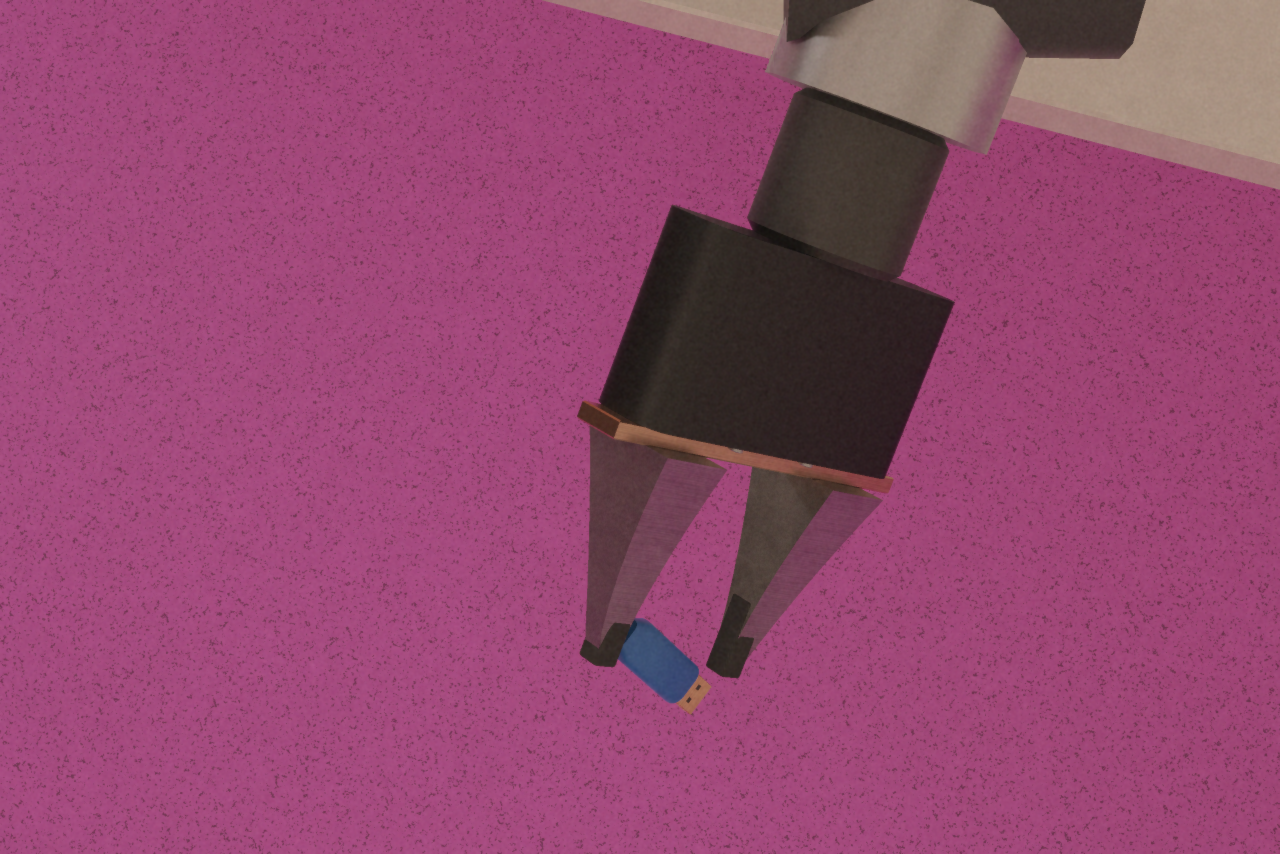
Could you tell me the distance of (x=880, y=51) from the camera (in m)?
0.595

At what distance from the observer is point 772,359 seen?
0.620 metres

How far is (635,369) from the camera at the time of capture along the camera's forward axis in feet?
1.984

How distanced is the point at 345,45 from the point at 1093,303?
0.697 m

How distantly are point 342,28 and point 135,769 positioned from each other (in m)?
0.673

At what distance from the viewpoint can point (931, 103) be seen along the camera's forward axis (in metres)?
0.598

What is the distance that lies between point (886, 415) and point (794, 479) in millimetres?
37

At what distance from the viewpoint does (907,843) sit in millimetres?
1618

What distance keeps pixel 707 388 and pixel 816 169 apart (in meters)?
0.075

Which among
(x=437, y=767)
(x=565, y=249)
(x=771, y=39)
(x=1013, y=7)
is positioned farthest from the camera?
(x=565, y=249)

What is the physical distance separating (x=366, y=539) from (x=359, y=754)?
0.586ft

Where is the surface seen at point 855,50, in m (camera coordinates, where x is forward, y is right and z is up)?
(0.597, 0.064, 0.111)

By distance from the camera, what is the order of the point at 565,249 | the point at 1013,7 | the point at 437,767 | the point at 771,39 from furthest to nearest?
1. the point at 565,249
2. the point at 437,767
3. the point at 771,39
4. the point at 1013,7

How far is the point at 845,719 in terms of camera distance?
5.393 ft

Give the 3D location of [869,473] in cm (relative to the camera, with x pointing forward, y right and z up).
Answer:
(67.1, 7.6, -1.5)

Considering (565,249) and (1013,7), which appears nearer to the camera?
(1013,7)

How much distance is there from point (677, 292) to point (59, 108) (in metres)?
1.338

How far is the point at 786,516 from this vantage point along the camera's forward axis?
667mm

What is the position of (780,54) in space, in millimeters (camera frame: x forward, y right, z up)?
(618, 43, 114)

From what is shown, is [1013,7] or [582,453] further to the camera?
[582,453]

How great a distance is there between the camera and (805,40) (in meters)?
0.608

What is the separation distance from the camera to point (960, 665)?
1.651 meters

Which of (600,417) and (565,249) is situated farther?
(565,249)
